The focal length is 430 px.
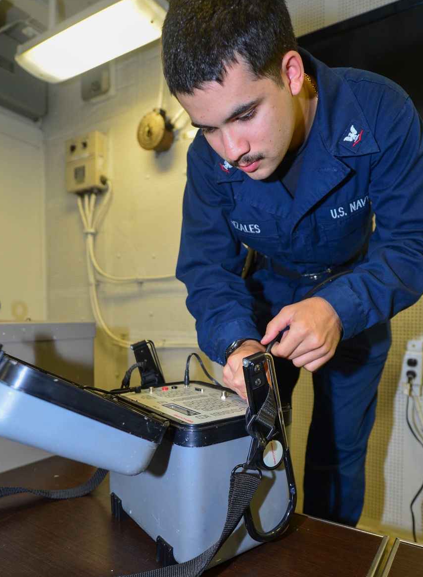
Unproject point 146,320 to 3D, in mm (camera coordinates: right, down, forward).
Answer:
(-308, 150, 2036)

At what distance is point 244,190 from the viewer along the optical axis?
89 centimetres

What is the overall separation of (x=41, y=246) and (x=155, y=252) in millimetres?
859

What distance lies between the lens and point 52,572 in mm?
567

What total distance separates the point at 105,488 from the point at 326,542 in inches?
17.0

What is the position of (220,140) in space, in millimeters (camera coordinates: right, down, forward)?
(15, -250, 718)

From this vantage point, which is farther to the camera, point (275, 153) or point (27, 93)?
point (27, 93)

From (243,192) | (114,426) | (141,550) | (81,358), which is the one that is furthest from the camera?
(81,358)

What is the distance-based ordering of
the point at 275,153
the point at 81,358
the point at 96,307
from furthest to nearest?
the point at 96,307, the point at 81,358, the point at 275,153

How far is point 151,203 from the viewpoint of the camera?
204cm

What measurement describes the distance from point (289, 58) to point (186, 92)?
0.19 meters

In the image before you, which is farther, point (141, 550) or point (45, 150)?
point (45, 150)

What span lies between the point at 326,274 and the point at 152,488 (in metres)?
0.60

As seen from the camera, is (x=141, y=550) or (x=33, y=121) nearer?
(x=141, y=550)

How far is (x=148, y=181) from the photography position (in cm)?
205

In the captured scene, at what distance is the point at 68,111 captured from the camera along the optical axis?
7.86ft

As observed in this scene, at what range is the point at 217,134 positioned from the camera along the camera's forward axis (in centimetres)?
72

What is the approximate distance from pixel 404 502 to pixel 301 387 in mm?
510

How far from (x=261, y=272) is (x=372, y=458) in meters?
0.90

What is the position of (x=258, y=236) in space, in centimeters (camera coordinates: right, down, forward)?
(10, -11, 93)

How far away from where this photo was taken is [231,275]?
91 cm

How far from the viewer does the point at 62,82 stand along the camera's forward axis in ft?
7.94

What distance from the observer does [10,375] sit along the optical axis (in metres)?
0.46
